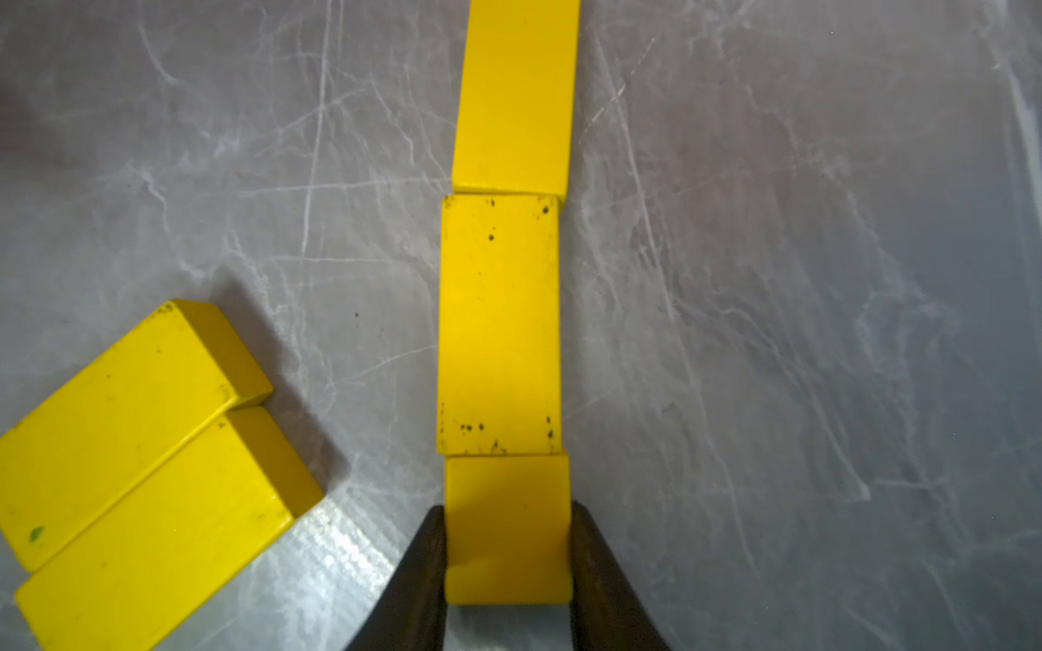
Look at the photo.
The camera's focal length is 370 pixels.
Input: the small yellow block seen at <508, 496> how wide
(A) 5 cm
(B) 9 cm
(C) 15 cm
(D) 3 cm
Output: D
